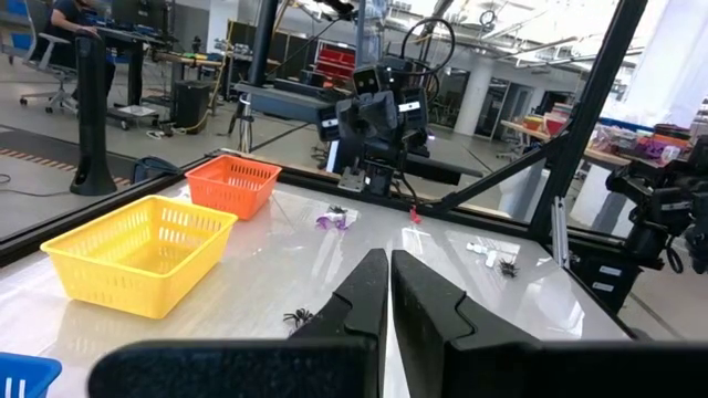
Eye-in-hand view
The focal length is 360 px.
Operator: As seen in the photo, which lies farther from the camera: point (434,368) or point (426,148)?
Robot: Point (426,148) is further away.
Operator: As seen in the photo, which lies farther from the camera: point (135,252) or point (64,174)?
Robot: Point (64,174) is further away.
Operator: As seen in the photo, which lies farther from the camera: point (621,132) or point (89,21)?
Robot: Point (89,21) is further away.
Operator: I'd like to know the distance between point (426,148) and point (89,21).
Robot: Around 3869 millimeters, point to point.
